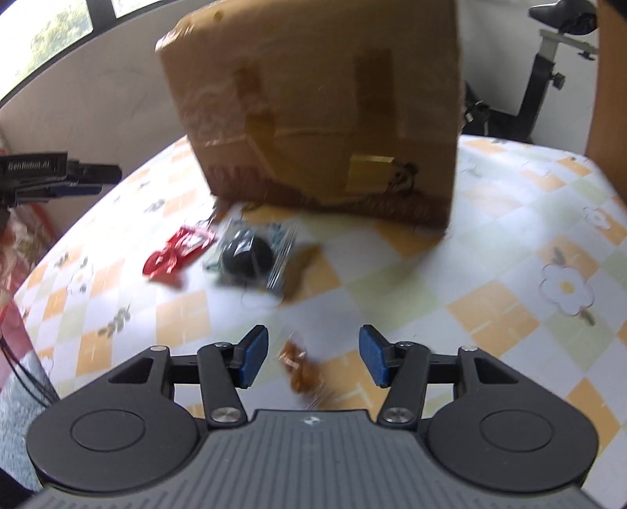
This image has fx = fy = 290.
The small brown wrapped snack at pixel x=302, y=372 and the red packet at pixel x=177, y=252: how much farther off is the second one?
120 millimetres
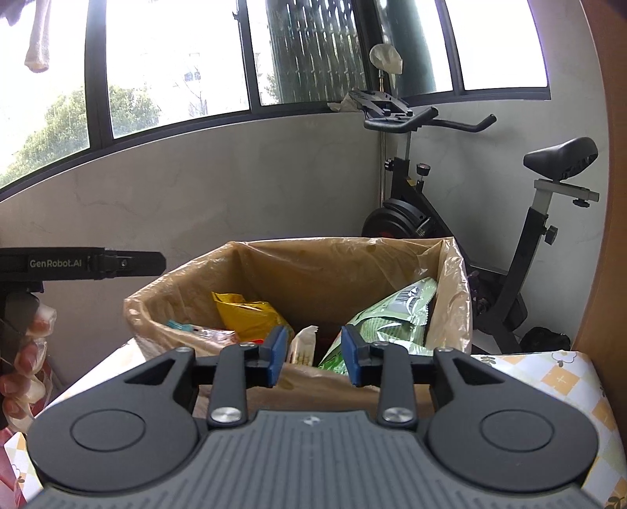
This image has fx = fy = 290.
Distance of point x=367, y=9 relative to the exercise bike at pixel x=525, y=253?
1665 millimetres
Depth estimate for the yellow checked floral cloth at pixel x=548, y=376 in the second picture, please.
312 millimetres
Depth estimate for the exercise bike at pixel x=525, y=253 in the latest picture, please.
693 millimetres
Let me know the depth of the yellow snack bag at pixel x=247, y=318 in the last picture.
327 millimetres
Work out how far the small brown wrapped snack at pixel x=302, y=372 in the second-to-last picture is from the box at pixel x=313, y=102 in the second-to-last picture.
198 millimetres
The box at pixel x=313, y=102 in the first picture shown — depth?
211 millimetres
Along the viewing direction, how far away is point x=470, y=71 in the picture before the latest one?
970 millimetres
